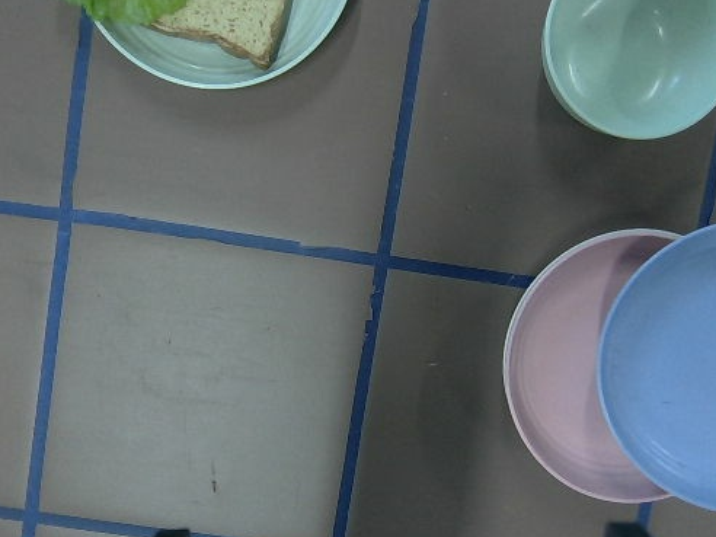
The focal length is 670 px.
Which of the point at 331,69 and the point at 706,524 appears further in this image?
the point at 706,524

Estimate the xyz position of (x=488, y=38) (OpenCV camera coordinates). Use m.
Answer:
(0.097, -0.172, 0.517)

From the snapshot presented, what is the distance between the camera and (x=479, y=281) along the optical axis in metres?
0.527

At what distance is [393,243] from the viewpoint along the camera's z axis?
522 mm

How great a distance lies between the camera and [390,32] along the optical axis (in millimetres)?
513

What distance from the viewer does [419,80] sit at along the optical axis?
516 mm

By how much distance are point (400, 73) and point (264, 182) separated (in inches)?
5.17

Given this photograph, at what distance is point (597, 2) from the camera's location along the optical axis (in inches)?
19.93

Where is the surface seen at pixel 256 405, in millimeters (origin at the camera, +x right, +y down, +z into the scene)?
(-79, 107, 522)

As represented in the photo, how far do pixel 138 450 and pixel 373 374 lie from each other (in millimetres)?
193

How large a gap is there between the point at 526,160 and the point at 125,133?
0.995 feet

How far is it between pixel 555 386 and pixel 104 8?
43.0 cm

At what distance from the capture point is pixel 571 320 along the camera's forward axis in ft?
1.723

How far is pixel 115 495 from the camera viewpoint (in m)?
0.520

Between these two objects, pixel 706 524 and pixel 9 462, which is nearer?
pixel 9 462

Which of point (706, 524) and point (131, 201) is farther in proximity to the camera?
point (706, 524)

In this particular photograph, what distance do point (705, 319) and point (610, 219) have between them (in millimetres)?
101

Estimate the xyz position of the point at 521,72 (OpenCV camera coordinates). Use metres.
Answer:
(0.123, -0.148, 0.520)

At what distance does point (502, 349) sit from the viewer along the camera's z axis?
531mm

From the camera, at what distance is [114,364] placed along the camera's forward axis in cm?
51.5

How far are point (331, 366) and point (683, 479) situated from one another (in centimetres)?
27.3
